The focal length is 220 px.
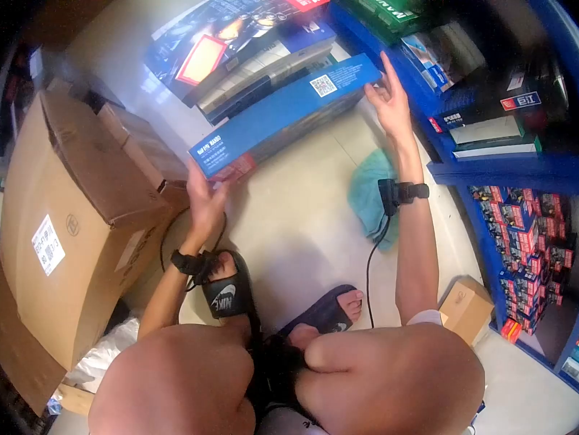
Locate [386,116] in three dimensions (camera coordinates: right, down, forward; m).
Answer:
(0.164, -0.176, 0.329)

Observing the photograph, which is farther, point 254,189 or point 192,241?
point 254,189

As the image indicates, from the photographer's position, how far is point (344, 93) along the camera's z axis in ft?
1.10

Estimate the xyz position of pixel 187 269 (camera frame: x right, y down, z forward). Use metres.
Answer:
(-0.189, 0.094, 0.370)

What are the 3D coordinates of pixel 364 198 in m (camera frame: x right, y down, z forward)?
(0.171, -0.044, 0.487)

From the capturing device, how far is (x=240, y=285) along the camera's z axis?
502mm

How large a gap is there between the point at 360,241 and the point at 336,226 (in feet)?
0.26

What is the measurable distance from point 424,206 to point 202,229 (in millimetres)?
387

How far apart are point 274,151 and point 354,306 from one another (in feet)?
1.40

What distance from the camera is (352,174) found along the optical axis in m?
0.51

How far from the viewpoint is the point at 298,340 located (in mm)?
444

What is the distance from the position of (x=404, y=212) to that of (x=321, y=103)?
227 millimetres

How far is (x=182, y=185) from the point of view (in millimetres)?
378

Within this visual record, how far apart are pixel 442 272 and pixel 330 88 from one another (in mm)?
615

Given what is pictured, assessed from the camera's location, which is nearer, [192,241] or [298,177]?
[192,241]

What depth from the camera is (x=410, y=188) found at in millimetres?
328

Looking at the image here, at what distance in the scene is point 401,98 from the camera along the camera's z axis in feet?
1.01

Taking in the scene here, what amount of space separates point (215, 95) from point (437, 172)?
1.884ft

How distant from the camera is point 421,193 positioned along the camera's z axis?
0.32 m

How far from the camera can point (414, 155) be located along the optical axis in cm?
32.2
